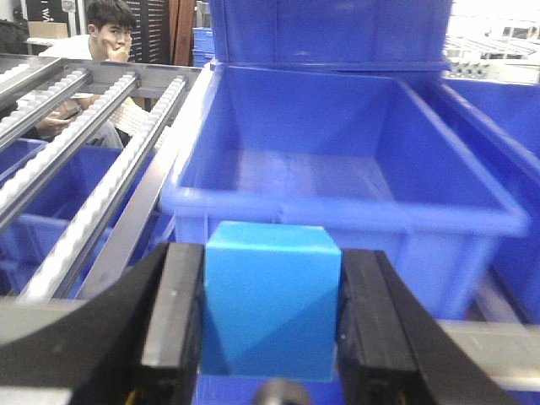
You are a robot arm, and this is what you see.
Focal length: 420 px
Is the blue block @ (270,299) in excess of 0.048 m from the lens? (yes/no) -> Yes
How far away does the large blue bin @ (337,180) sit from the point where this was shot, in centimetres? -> 74.2 cm
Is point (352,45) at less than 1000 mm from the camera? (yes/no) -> Yes
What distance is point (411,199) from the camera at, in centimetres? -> 63.1 cm
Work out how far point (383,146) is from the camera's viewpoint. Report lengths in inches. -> 30.4 in
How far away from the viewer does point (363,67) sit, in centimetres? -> 81.0 cm
